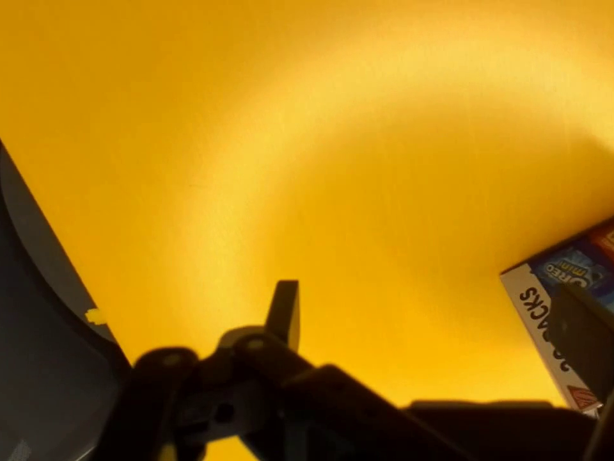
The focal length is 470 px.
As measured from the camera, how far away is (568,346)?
0.469ft

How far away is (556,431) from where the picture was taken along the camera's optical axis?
8.6 cm

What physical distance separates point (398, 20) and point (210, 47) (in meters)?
0.205

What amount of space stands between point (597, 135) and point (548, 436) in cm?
55.5

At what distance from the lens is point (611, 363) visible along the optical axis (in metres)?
0.120

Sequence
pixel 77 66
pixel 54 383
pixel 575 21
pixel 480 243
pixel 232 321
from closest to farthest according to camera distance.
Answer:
pixel 575 21, pixel 77 66, pixel 480 243, pixel 232 321, pixel 54 383

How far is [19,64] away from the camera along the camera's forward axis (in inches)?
21.73

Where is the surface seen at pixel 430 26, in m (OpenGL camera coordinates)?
(0.131, 0.216, -0.490)

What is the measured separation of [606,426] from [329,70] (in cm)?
49.5

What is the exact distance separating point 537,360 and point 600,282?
0.765 ft

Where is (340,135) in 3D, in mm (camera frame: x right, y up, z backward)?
(41, 113, -559)

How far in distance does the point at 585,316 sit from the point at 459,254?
1.681 feet

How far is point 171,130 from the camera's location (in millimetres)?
576

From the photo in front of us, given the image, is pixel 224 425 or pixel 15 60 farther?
pixel 15 60

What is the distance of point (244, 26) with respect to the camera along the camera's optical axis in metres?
0.509

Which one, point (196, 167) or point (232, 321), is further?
point (232, 321)

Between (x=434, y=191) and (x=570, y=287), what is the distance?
45.6cm

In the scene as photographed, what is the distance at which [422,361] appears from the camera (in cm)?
73.1

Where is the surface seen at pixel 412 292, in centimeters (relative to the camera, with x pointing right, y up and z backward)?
(15.2, -8.9, -66.6)

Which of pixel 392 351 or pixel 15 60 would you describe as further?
pixel 392 351

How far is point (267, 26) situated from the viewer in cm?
50.7

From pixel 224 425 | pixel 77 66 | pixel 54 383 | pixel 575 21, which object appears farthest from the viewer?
pixel 54 383

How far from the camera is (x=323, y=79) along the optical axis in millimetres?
529
